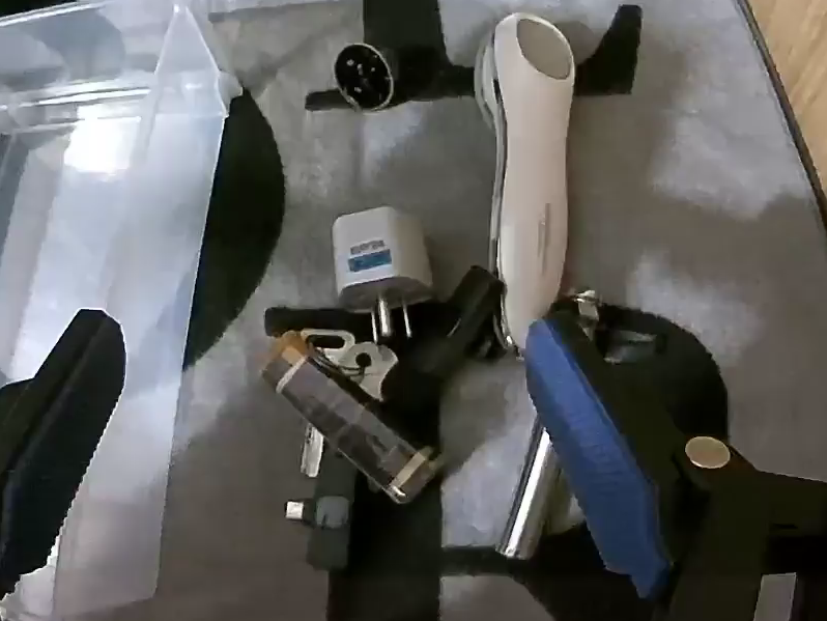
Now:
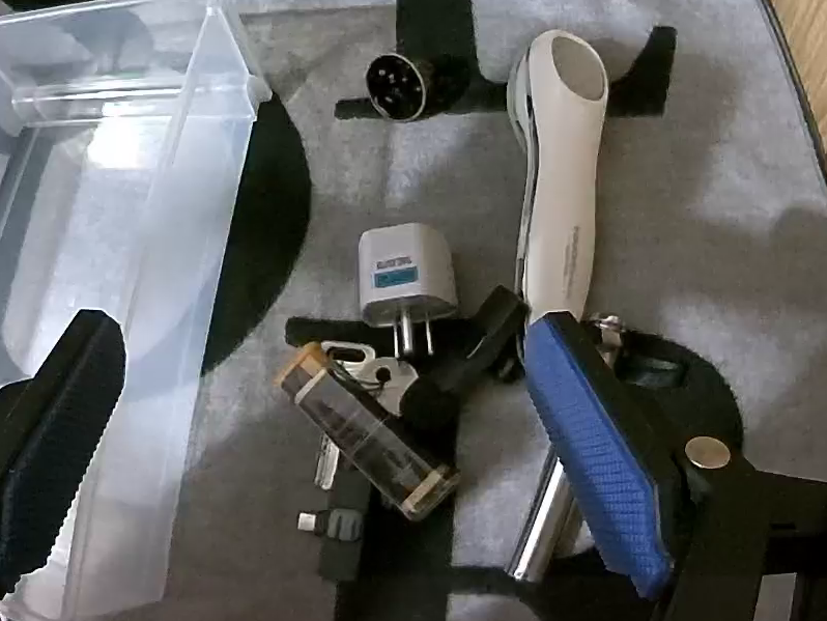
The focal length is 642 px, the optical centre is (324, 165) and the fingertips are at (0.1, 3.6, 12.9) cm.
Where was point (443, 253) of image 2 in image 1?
[416, 236]
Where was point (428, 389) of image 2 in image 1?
[408, 372]
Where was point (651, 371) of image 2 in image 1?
[630, 344]
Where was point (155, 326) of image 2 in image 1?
[136, 323]
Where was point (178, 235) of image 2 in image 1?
[155, 234]
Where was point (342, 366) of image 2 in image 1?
[322, 353]
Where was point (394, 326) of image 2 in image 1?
[371, 311]
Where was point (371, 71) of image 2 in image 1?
[339, 62]
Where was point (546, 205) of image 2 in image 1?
[517, 185]
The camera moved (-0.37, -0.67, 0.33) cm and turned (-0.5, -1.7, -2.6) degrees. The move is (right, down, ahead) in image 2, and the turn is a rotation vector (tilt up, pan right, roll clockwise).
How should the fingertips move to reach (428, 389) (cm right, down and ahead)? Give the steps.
Match in image 1: (408, 372)
Lens distortion: too large to triangulate
Depth ~ 22.0 cm
Right of the camera ~ 3.8 cm
Down from the camera ~ 8.1 cm
From the fingertips = (right, down, depth) - fingertips = (3.8, 8.1, 22.0) - (0.1, 3.6, 12.9) = (3.7, 4.5, 9.1) cm
If I closed now, would that point be between the fingertips? no
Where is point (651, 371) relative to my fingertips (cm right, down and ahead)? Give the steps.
Match in image 1: (630, 344)
Lens distortion: too large to triangulate
Depth ~ 21.2 cm
Right of the camera ~ 12.5 cm
Down from the camera ~ 7.9 cm
From the fingertips = (right, down, depth) - fingertips = (12.5, 7.9, 21.2) - (0.1, 3.6, 12.9) = (12.4, 4.3, 8.3) cm
If I closed now, would that point be between the fingertips? no
